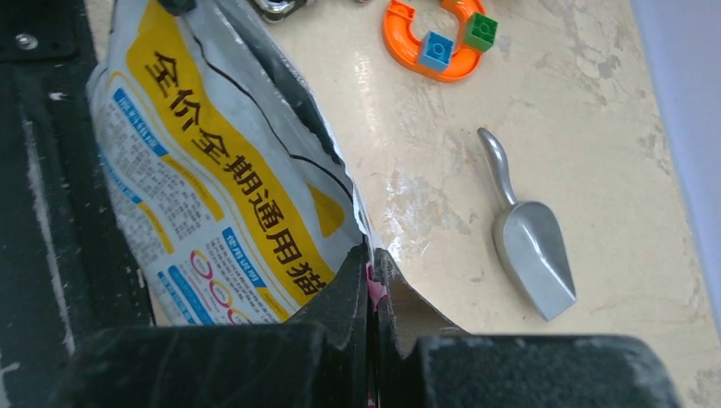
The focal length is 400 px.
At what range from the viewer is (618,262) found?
0.52 m

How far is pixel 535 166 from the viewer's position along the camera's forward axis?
0.50 metres

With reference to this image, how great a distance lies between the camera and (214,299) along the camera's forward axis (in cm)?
22.4

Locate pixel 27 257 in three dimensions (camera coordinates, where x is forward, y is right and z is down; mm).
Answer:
(344, -279, 45)

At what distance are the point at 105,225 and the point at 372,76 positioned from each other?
30.4 centimetres

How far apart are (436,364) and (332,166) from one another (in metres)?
0.11

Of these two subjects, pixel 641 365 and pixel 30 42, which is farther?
pixel 30 42

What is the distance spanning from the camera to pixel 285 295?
0.606ft

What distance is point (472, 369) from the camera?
0.03m

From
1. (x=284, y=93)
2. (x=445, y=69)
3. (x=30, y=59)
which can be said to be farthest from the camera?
(x=445, y=69)

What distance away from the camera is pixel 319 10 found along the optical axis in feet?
1.46

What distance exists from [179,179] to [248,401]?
0.596ft

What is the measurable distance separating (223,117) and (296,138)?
0.04 meters

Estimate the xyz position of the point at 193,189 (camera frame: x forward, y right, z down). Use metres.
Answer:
(0.191, -0.078, -0.007)

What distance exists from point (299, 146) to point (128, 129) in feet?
0.34

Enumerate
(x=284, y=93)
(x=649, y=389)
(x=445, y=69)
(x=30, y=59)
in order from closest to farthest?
1. (x=649, y=389)
2. (x=284, y=93)
3. (x=30, y=59)
4. (x=445, y=69)

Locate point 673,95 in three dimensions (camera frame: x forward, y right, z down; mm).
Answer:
(573, 466, -161)

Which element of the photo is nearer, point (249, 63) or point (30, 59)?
point (249, 63)

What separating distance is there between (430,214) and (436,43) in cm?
18.9

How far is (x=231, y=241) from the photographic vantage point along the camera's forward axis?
19.2 cm

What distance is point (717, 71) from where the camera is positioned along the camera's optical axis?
1.713ft

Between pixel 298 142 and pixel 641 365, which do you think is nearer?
pixel 641 365

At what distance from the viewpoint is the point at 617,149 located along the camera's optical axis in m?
0.54
